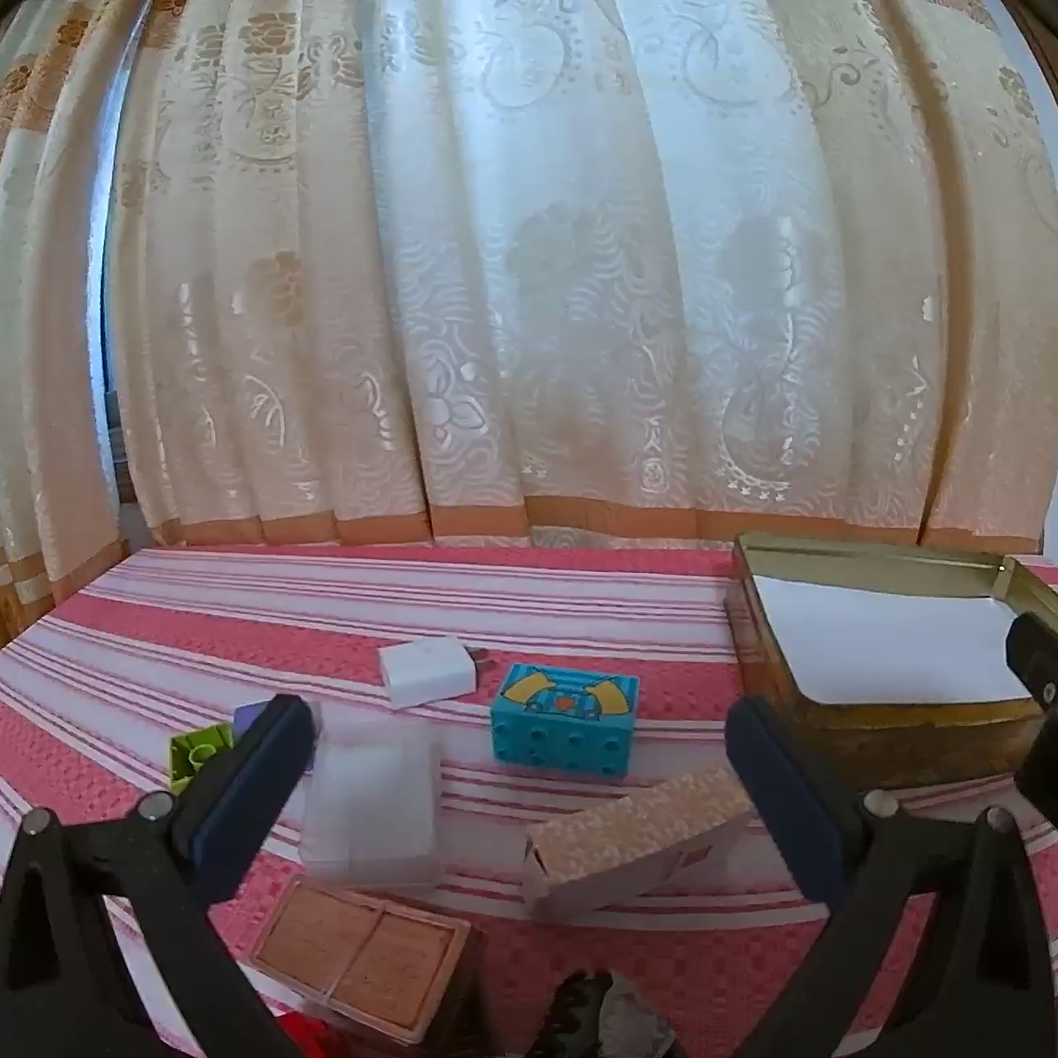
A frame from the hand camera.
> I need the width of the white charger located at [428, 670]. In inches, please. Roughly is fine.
The white charger located at [428, 670]: about 2 inches.
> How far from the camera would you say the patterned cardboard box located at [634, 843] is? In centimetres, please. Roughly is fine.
About 13 centimetres.
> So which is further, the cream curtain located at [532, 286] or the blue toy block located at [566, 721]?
Probably the cream curtain.
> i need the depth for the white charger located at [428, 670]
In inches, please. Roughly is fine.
It's 10 inches away.
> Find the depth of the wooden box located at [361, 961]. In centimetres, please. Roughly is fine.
I'd say 11 centimetres.
